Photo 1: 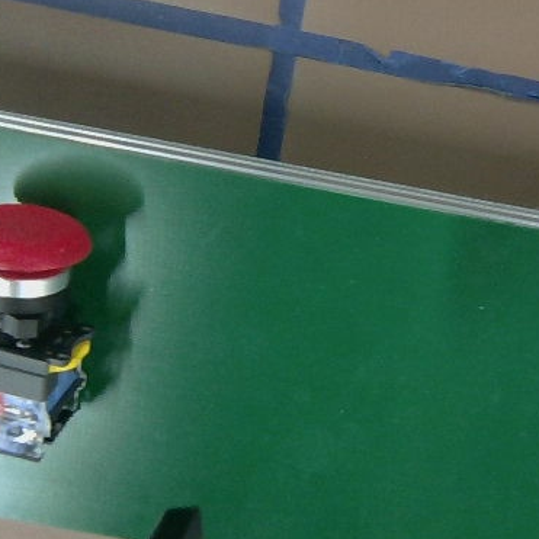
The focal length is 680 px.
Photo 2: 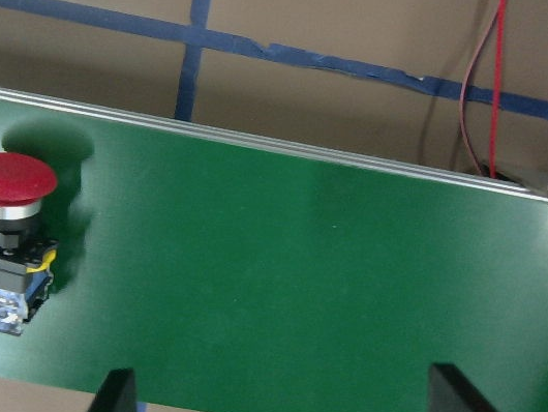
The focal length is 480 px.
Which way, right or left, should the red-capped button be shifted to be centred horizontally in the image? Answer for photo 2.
Right.
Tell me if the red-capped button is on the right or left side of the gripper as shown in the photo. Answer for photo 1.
Left.
